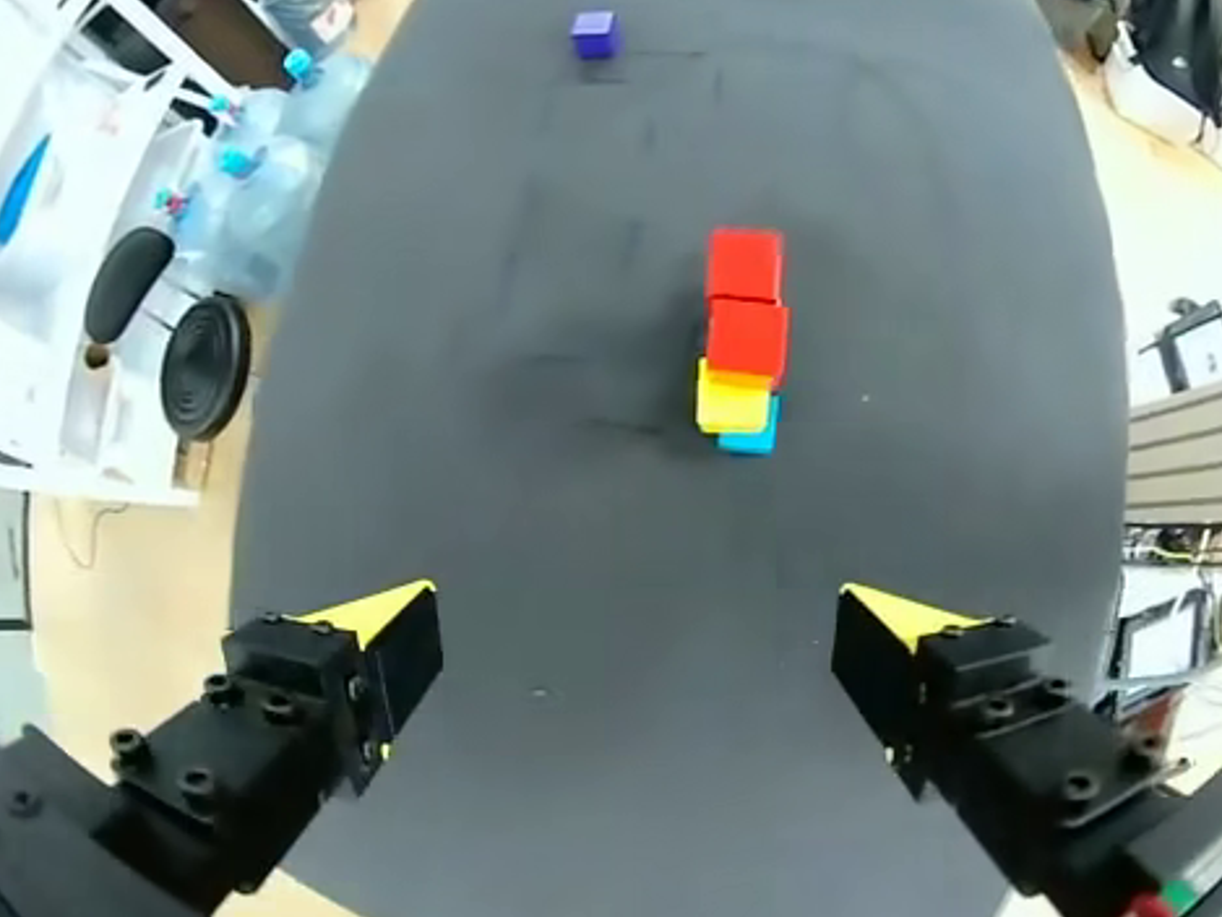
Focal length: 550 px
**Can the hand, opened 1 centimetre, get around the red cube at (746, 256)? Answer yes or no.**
no

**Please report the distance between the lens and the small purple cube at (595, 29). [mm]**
Looks like 368 millimetres.

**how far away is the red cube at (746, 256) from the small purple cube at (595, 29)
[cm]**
29 centimetres or so.

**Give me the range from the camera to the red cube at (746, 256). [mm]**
Maybe 219 millimetres.

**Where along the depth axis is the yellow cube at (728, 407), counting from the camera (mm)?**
It's roughly 240 millimetres from the lens.

